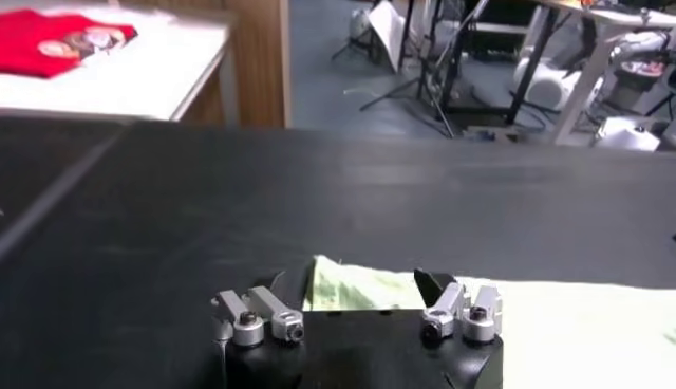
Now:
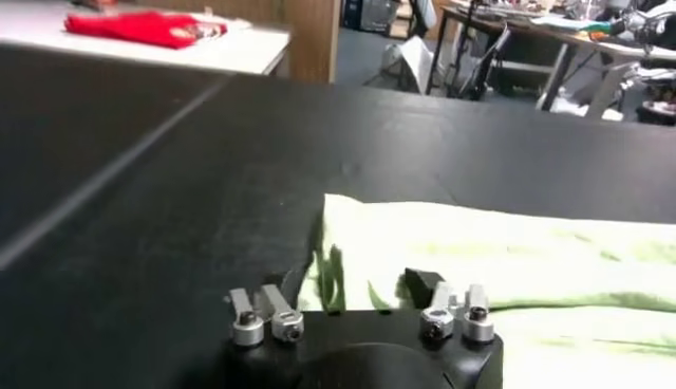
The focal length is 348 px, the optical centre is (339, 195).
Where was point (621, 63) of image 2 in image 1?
[613, 35]
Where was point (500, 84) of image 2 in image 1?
[474, 48]
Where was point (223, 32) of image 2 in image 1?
[129, 37]
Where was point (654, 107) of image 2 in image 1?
[632, 68]
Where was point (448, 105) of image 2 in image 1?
[443, 153]
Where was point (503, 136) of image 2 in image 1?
[532, 218]
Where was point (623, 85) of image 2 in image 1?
[611, 53]
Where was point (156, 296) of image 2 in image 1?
out of view
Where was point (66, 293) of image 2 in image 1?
out of view
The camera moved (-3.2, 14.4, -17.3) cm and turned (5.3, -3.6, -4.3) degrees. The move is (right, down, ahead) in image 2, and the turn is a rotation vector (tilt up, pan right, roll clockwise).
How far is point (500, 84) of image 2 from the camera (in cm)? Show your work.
Same point in image 1: (474, 48)
Lens distortion: small
Corrected for the turn = (474, 48) rotated by (-5.3, 3.6, 4.3) degrees = (504, 92)
Shift in y = 92 - 84 = 8 px, too small to triangulate
Estimated depth ≈ 371.0 cm
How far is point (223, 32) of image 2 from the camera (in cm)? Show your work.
Same point in image 1: (129, 37)
Lens distortion: small
Corrected for the turn = (129, 37) rotated by (-5.3, 3.6, 4.3) degrees = (175, 66)
Shift in x = 175 - 223 = -48 px
Pixels from centre = 175 - 339 = -164 px
Depth = (focal length · move right - pixels from centre · move ahead) / shift = (348 · (-3.2) - (-164) · (-17.3)) / (-48) = (-1113.6 - 2837.2) / (-48) = -3950.8 / (-48) = 82.3 cm
